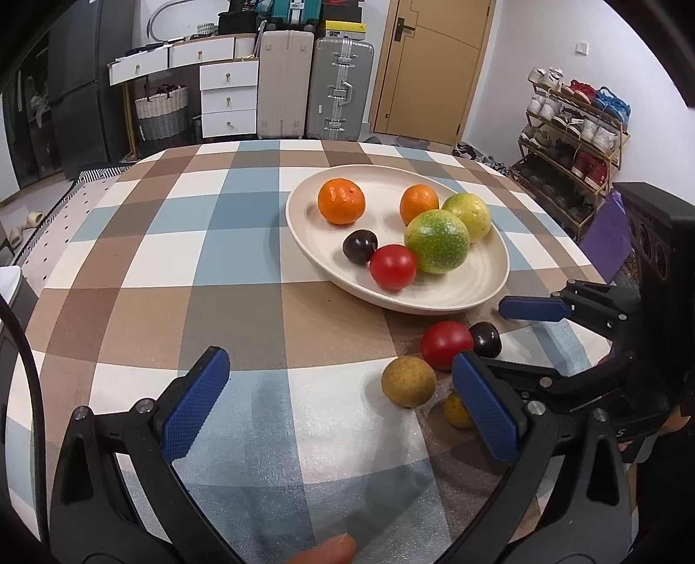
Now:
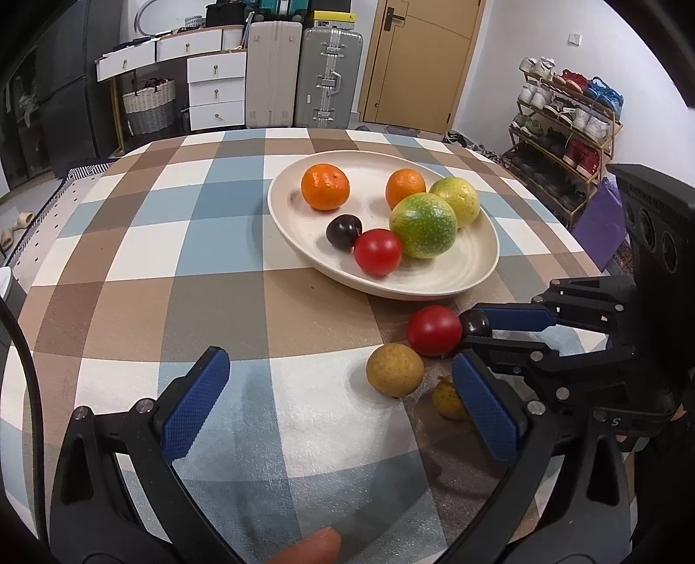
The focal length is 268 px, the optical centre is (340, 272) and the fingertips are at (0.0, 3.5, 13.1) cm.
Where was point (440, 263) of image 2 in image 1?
[452, 278]
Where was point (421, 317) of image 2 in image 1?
[435, 331]
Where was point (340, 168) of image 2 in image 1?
[356, 182]
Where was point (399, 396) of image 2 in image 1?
[412, 407]
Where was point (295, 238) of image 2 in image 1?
[312, 251]
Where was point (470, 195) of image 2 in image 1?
[481, 211]
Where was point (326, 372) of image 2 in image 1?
[342, 383]
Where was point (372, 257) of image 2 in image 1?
[388, 272]
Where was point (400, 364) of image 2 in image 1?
[414, 376]
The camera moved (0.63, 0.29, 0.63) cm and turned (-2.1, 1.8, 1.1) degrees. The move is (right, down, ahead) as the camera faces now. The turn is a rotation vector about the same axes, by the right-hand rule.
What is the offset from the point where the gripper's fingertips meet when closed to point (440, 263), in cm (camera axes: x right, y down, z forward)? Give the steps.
Same point in image 1: (452, 278)
Lens distortion: small
Without the rotation = (452, 278) rotated by (2.1, -1.8, -1.1) degrees = (442, 266)
Disparity in y = 266 - 263 = 3 px, too small to triangulate
Depth ≈ 23.9 cm
Right of the camera ≈ 9.4 cm
Down from the camera ≈ -0.8 cm
From the fingertips = (right, down, depth) - fingertips = (9.4, -0.8, 23.9) - (0.0, 3.5, 13.1) = (9.4, -4.3, 10.8) cm
Between the fingers? no
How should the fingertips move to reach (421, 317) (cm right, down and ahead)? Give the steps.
Same point in image 1: (435, 331)
Lens distortion: small
Without the rotation = (435, 331) rotated by (2.1, -1.8, -1.1) degrees = (426, 318)
Disparity in x = 426 - 421 = 5 px, too small to triangulate
Depth ≈ 16.9 cm
Right of the camera ≈ 5.4 cm
Down from the camera ≈ 2.9 cm
From the fingertips = (right, down, depth) - fingertips = (5.4, 2.9, 16.9) - (0.0, 3.5, 13.1) = (5.4, -0.6, 3.8) cm
Between the fingers? no
